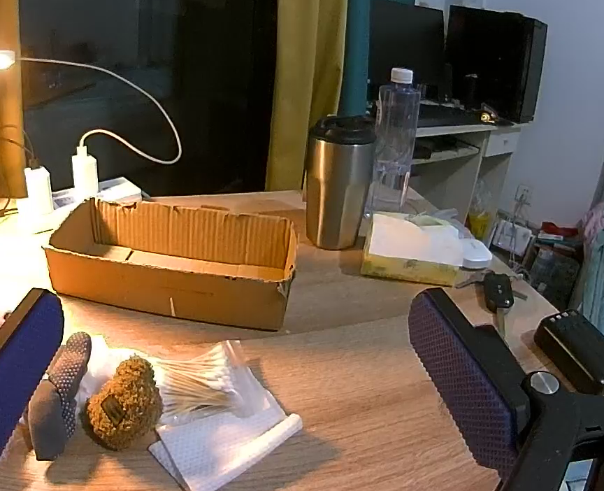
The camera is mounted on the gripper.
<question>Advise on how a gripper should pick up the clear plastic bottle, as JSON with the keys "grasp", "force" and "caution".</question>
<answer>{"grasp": "close around the sides of the body, keeping it upright", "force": "gentle", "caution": "thin plastic can crumple, and the tumbler beside it could get knocked"}</answer>
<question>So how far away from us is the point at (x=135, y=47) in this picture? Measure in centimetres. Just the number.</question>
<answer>95.3</answer>
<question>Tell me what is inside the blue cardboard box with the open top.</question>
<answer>The open box is brown, not blue, and looks empty.</answer>
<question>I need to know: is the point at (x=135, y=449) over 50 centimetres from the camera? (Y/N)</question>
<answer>N</answer>
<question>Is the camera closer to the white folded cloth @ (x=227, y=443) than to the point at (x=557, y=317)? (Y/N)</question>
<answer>Y</answer>
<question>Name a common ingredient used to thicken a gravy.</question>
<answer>Cornstarch</answer>
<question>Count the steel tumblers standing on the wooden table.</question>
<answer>There is one steel tumbler on the table.</answer>
